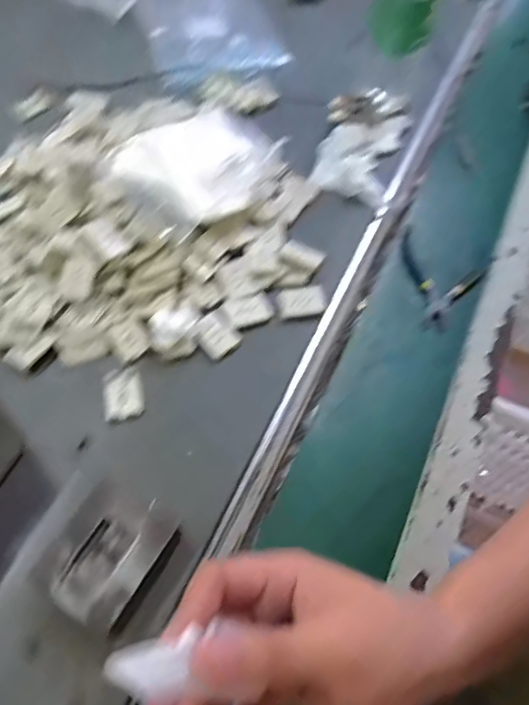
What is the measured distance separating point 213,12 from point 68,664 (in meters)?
0.733

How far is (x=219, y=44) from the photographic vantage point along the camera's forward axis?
664mm

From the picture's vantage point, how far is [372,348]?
1.703ft

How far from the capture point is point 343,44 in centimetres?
75.8

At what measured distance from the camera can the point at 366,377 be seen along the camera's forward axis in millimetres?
504

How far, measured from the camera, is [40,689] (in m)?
0.320

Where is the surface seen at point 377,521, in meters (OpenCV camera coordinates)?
(0.099, 0.148, 0.465)

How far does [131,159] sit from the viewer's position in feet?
1.609

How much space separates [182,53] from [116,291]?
35.0 centimetres

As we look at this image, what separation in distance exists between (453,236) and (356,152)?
135 millimetres

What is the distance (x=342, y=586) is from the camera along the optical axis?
0.242 metres

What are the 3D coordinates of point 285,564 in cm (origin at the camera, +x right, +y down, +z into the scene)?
(0.9, 9.6, 23.8)

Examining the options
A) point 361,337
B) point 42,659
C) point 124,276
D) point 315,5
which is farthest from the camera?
point 315,5

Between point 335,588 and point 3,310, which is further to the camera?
point 3,310

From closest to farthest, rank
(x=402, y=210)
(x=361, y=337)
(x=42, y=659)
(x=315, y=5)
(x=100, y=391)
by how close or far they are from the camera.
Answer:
(x=42, y=659) → (x=100, y=391) → (x=361, y=337) → (x=402, y=210) → (x=315, y=5)

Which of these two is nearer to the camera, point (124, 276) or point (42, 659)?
point (42, 659)

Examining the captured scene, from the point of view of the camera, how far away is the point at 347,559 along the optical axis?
0.470 m

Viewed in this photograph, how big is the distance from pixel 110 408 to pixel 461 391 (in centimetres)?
30.2

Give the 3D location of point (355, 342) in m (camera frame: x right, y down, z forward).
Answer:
(0.087, -0.009, 0.523)

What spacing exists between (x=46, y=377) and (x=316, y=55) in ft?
2.089

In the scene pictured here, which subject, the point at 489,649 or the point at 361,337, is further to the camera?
the point at 361,337

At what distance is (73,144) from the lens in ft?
1.827

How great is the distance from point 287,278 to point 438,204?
21.9 centimetres
